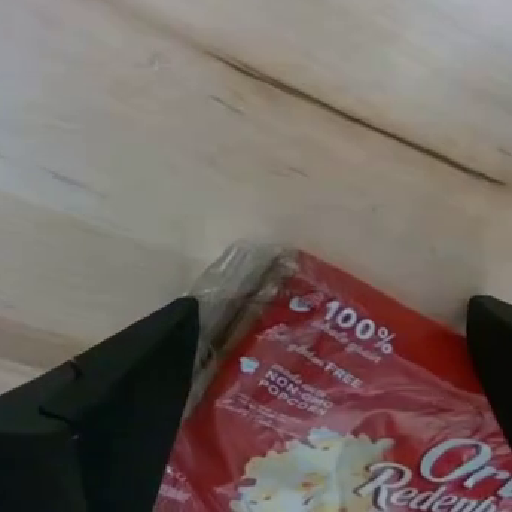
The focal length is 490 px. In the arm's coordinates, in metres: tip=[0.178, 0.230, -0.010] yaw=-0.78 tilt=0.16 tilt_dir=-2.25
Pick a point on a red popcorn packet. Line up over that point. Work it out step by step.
Red popcorn packet: at (337, 417)
Where the gripper would land: (346, 323)
Offset right in the picture ~ -0.002 m
Offset up in the picture ~ -0.023 m
Picture right, in the arm's axes = (cos(yaw), sin(yaw)) = (cos(-0.78), sin(-0.78)) = (0.711, -0.703)
Picture up, in the arm's axes = (-sin(yaw), cos(yaw)) = (0.703, 0.711)
Move = offset right * picture right + offset up * picture up = -0.002 * (0.711, -0.703) + (-0.023) * (0.703, 0.711) = (-0.018, -0.015) m
Target = tip + move = (0.178, 0.230) + (-0.018, -0.015) = (0.160, 0.215) m
Length of the move = sqrt((-0.018)**2 + (-0.015)**2) = 0.023 m
Already lined up (within 0.02 m)? 0.023 >= 0.02, so no
